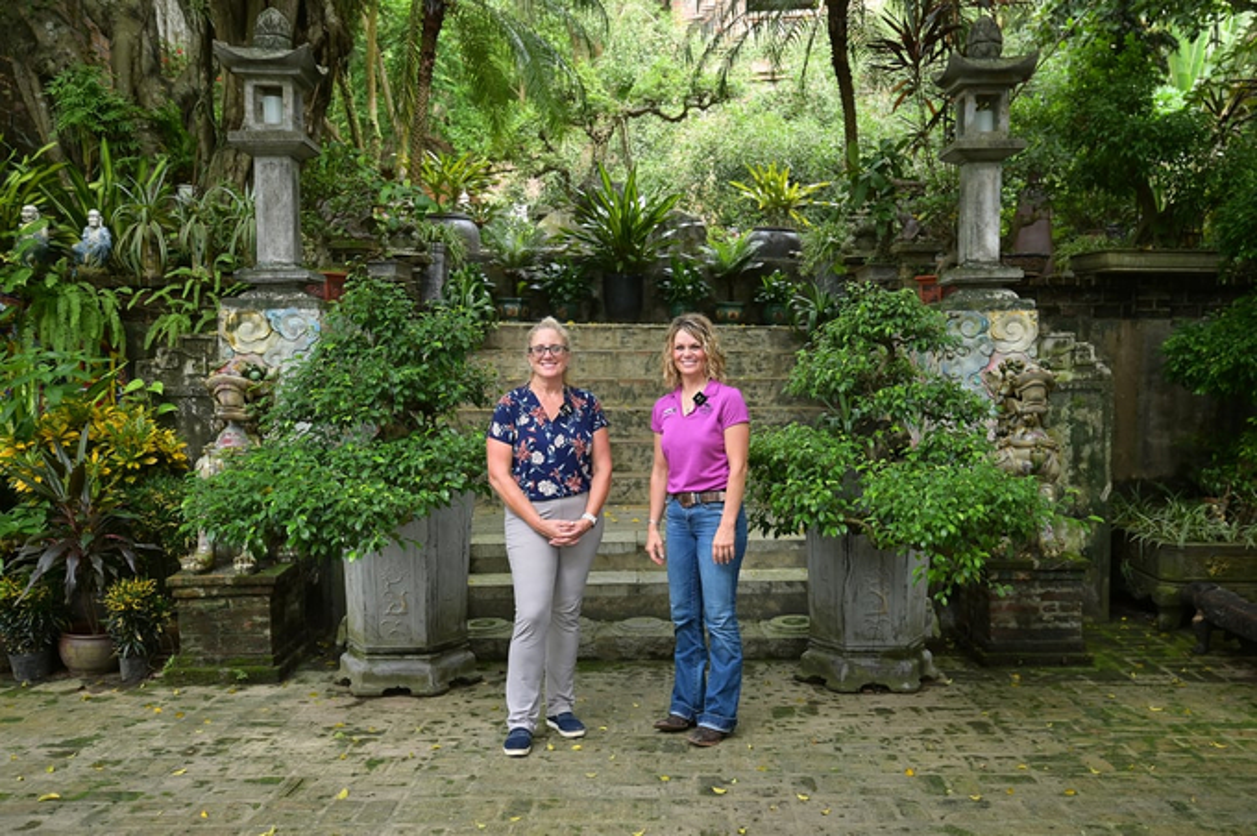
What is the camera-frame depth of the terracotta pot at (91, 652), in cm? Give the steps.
Edges: (58, 654), (116, 654)
Actual size across the view ≈ 28.5 cm
Size in the image = 116 - 58 = 58 px
Focal length ≈ 940 px
Depth = focal length * actual size / size in the image = 940 * 28.5 / 58 = 461.9 cm
